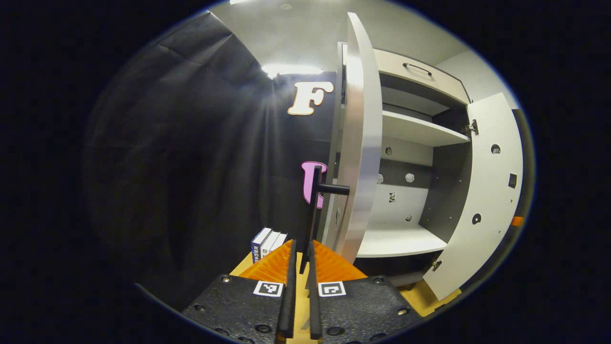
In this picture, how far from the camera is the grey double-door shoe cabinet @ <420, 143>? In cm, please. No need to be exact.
17 centimetres
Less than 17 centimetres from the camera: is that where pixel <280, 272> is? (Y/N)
Y
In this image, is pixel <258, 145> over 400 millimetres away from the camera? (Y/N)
N
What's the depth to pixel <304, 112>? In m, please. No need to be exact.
0.31 metres
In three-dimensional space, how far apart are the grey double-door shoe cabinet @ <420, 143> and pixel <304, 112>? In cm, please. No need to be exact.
24 centimetres
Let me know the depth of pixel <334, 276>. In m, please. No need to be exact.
0.06 metres
